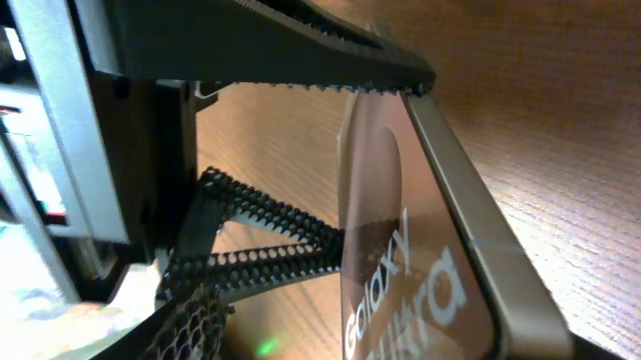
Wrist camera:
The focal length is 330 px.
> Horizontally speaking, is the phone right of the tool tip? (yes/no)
Yes.
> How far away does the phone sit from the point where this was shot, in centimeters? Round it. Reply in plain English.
It's roughly 7 cm from the lens.
